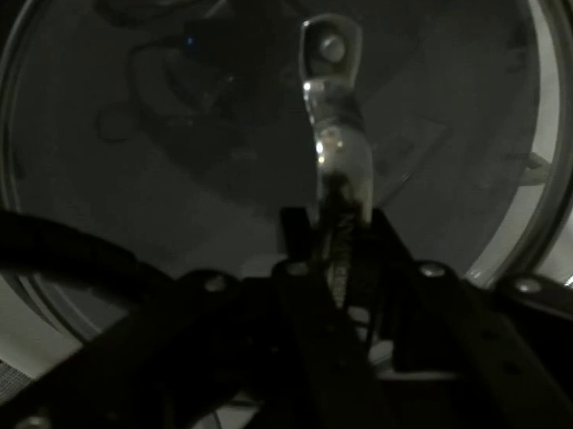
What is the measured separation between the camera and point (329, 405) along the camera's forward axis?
8.3 cm

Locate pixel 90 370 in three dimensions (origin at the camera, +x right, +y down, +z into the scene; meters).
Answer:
(-0.034, 0.027, 0.096)

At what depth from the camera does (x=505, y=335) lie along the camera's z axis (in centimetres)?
10.4

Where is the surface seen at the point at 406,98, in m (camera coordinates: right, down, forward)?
(0.044, -0.043, 0.214)

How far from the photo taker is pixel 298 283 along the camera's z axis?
0.399 feet

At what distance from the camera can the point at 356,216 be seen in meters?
0.159

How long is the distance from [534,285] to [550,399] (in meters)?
0.048

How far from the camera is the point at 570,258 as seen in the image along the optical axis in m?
0.382

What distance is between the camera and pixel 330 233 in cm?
15.8

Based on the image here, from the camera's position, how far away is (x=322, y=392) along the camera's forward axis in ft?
0.282

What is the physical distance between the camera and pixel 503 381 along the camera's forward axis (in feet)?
0.301

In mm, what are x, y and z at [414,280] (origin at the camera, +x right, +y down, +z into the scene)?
(27, 14, 128)

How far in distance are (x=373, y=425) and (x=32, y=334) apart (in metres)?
0.272

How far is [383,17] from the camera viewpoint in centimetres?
20.0
